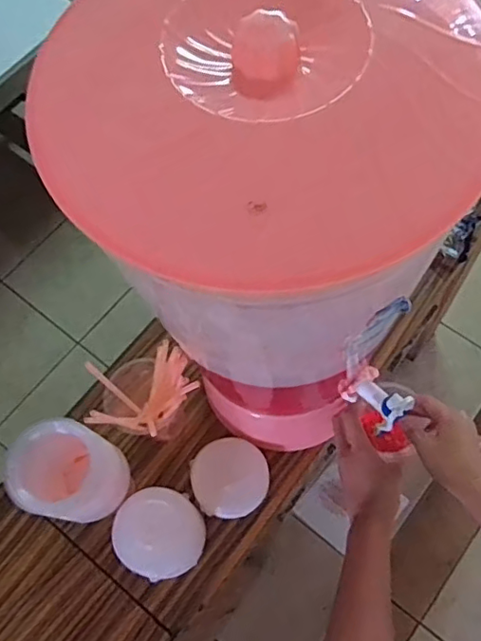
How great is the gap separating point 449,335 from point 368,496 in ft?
2.943

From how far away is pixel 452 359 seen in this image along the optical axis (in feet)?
4.365

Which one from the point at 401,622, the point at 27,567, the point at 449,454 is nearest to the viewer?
the point at 449,454

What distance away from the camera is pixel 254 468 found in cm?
69.9

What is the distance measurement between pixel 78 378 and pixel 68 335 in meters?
0.121

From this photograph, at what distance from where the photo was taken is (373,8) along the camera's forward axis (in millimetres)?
316

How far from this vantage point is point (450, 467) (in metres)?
0.516

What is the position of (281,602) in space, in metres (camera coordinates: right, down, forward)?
(0.084, 0.582, 1.145)

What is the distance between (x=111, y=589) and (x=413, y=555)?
2.810 ft

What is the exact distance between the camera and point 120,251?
0.289m

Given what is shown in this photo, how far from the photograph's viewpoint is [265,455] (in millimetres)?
708

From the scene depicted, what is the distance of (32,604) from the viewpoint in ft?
2.277

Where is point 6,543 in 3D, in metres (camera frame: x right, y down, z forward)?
(-0.287, 0.275, 0.707)

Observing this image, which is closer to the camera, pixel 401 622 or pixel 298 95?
pixel 298 95

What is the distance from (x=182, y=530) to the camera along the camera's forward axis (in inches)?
25.33

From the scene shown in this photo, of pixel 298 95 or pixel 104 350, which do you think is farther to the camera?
pixel 104 350

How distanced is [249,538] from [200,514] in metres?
0.069

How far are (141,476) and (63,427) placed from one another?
192 mm

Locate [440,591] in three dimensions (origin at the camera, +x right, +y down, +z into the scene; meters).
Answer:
(0.453, 0.614, 1.237)

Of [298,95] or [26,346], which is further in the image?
[26,346]

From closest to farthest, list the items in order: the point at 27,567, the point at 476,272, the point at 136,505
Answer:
the point at 136,505
the point at 27,567
the point at 476,272

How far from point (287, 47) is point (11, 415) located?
4.158ft

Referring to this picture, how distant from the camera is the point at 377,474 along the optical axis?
563 mm
